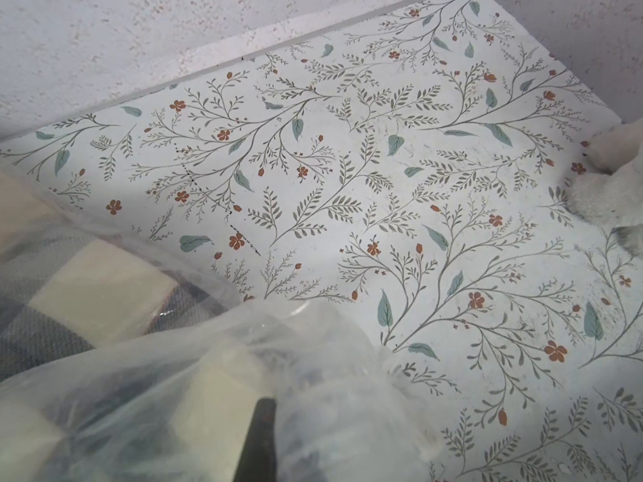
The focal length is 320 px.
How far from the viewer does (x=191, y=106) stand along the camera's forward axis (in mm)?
380

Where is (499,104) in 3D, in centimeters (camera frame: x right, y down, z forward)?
(21.3, -15.6, 41.3)

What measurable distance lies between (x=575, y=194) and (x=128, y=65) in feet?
1.72

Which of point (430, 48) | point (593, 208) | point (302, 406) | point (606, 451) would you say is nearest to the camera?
point (302, 406)

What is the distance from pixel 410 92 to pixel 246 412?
380 mm

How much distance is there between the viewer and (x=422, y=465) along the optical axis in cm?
26.3

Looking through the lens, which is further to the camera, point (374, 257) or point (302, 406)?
point (374, 257)

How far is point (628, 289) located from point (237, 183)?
0.39 meters

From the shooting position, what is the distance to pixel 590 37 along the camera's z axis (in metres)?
0.48

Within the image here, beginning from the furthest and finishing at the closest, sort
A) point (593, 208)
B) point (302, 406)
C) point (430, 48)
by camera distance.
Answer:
point (430, 48) → point (593, 208) → point (302, 406)

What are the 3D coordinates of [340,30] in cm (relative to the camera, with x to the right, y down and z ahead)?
(2.4, -28.0, 45.7)

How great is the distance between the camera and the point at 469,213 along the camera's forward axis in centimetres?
35.2

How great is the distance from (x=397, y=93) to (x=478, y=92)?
0.10m

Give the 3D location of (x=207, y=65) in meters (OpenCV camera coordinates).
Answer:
(-0.158, -0.227, 0.425)

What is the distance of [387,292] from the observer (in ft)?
1.03

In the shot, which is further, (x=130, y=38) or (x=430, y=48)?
(x=430, y=48)

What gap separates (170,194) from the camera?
333mm

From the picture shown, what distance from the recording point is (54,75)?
34.5cm

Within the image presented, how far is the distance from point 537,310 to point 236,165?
326 mm

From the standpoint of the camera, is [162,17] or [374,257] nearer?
[374,257]

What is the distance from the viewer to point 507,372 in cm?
29.8

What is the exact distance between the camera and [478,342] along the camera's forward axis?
30.5cm

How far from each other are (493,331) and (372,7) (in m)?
0.44
